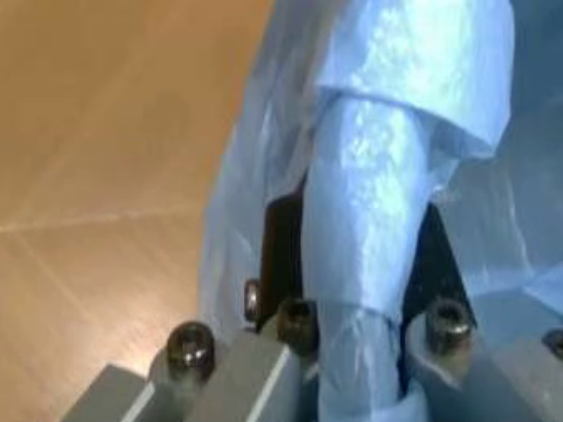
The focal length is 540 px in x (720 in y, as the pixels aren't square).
the point at (73, 304) camera range = 50.8 centimetres.
the point at (557, 263) camera range = 23.6 centimetres.
the point at (120, 155) camera range = 54.5 centimetres.
the point at (133, 105) camera range = 55.8 centimetres.
the point at (50, 253) camera range = 51.7 centimetres.
the point at (168, 303) camera range = 51.6 centimetres.
spatial distance the point at (50, 253) to the point at (557, 263) = 44.2 centimetres.
